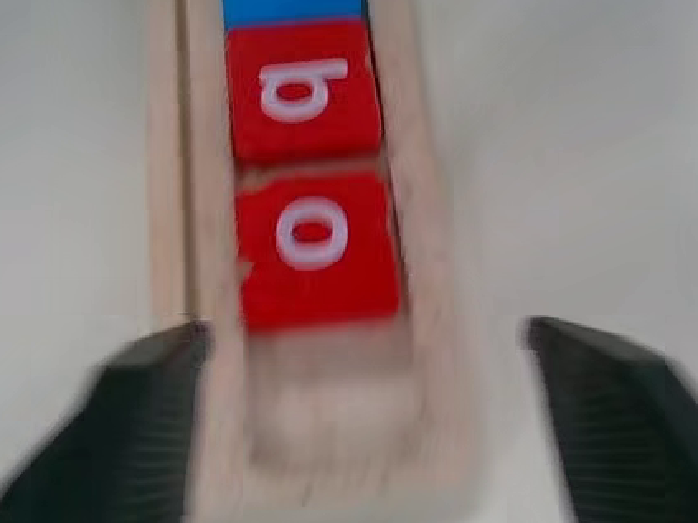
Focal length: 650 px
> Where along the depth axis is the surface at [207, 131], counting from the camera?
about 143 millimetres
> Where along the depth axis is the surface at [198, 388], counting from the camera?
about 93 millimetres
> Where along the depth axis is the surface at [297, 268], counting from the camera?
about 129 millimetres
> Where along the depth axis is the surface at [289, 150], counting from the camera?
about 134 millimetres
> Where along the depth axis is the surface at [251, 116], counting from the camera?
about 137 millimetres
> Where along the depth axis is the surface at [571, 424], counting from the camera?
about 86 millimetres
